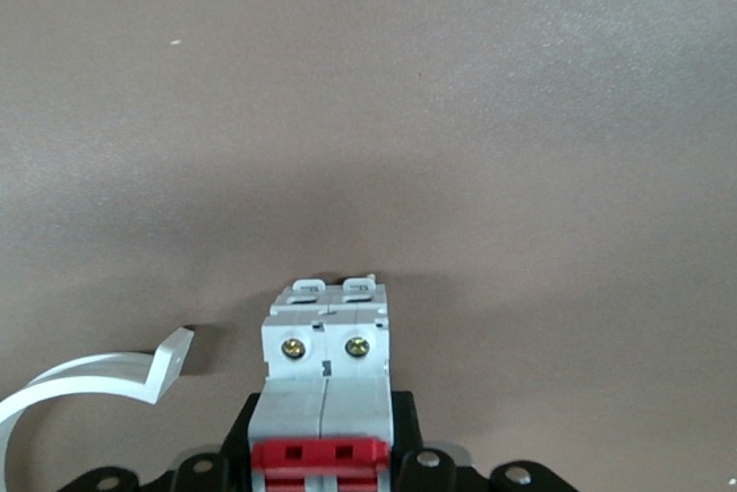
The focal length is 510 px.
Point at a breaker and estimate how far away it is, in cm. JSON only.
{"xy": [324, 402], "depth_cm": 13.1}
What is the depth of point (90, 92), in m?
0.18
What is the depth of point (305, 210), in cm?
18.1
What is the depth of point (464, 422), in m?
0.19
